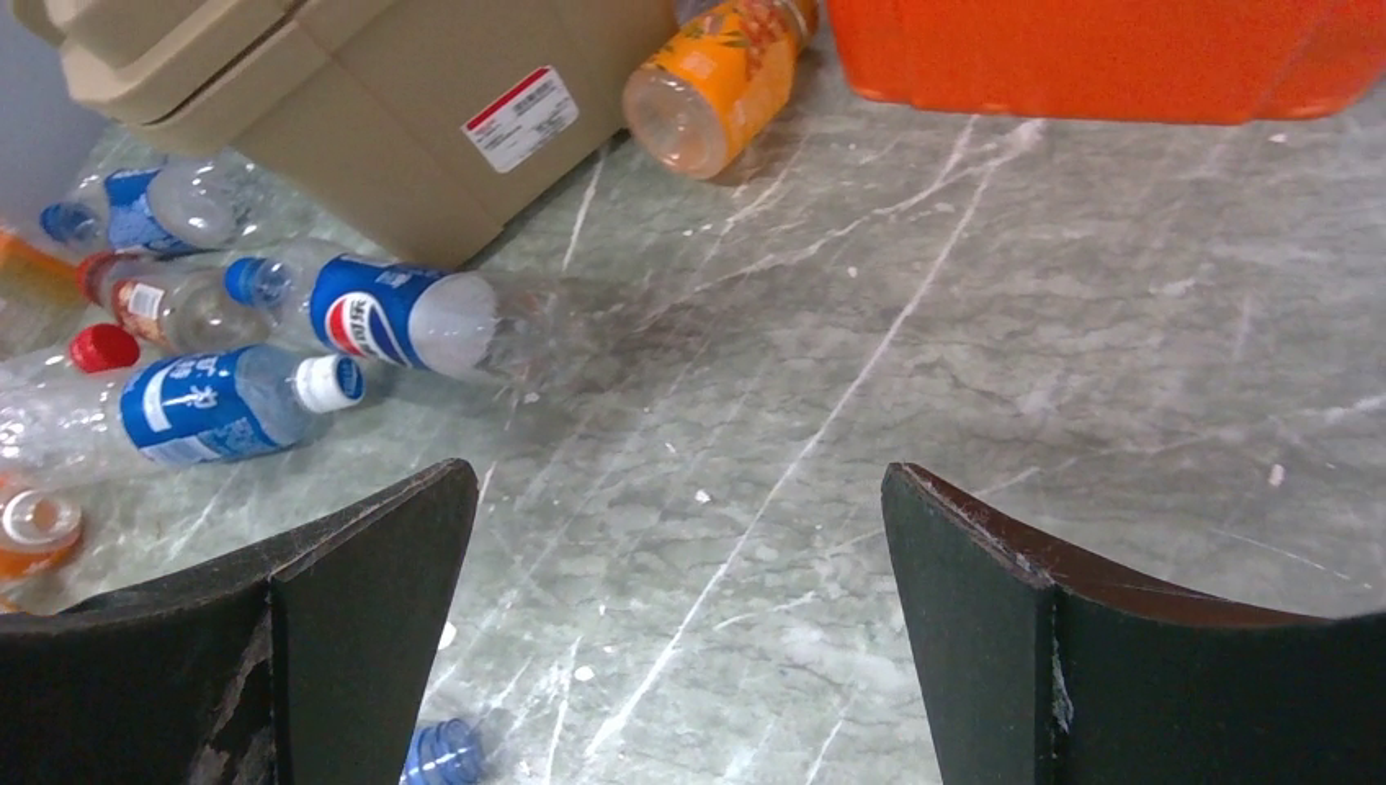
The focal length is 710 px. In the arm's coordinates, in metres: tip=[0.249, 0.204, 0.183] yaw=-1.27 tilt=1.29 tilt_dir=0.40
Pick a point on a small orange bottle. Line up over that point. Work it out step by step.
Small orange bottle: at (705, 97)
Spot straight below the gripper: (825, 584)
Gap right in the picture ≈ -0.029 m
Gap up in the picture ≈ 0.210 m
Picture right, in the arm's axes = (cos(yaw), sin(yaw)) = (cos(-1.27), sin(-1.27)) = (0.296, -0.955)
Picture up, in the arm's axes = (-sin(yaw), cos(yaw)) = (0.955, 0.296)
Move = gap right × picture right + gap up × picture up = -0.029 × (0.296, -0.955) + 0.210 × (0.955, 0.296) = (0.192, 0.090) m
New position = tip + move = (0.249, 0.204) + (0.192, 0.090) = (0.441, 0.294) m
Distance to move = √(0.192² + 0.090²) = 0.212 m
Lined up before moving (within 0.02 m)? 0.212 ≥ 0.02, so no
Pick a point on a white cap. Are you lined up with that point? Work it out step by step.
White cap: at (329, 383)
Spot straight below the gripper: (825, 584)
Gap right in the picture ≈ -0.256 m
Gap up in the picture ≈ 0.111 m
Picture right, in the arm's axes = (cos(yaw), sin(yaw)) = (cos(-1.27), sin(-1.27)) = (0.296, -0.955)
Picture up, in the arm's axes = (-sin(yaw), cos(yaw)) = (0.955, 0.296)
Move = gap right × picture right + gap up × picture up = -0.256 × (0.296, -0.955) + 0.111 × (0.955, 0.296) = (0.030, 0.277) m
New position = tip + move = (0.249, 0.204) + (0.030, 0.277) = (0.279, 0.481) m
Distance to move = √(0.030² + 0.277²) = 0.279 m
Lined up (within 0.02 m)? 0.279 ≥ 0.02, so no
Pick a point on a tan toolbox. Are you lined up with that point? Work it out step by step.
Tan toolbox: at (420, 107)
Spot straight below the gripper: (825, 584)
Gap right in the picture ≈ -0.153 m
Gap up in the picture ≈ 0.206 m
Picture right, in the arm's axes = (cos(yaw), sin(yaw)) = (cos(-1.27), sin(-1.27)) = (0.296, -0.955)
Picture up, in the arm's axes = (-sin(yaw), cos(yaw)) = (0.955, 0.296)
Move = gap right × picture right + gap up × picture up = -0.153 × (0.296, -0.955) + 0.206 × (0.955, 0.296) = (0.151, 0.207) m
New position = tip + move = (0.249, 0.204) + (0.151, 0.207) = (0.400, 0.411) m
Distance to move = √(0.151² + 0.207²) = 0.256 m
Lined up (within 0.02 m)? 0.256 ≥ 0.02, so no
